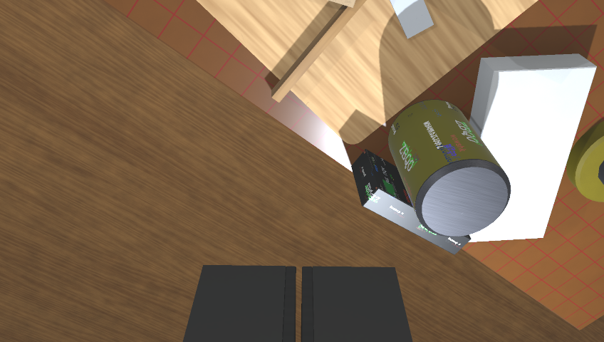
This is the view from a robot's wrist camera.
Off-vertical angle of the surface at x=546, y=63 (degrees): 0 degrees
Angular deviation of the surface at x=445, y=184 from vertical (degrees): 90 degrees
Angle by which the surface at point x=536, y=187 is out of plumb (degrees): 90 degrees
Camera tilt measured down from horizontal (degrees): 57 degrees
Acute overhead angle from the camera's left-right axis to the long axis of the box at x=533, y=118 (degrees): 89 degrees
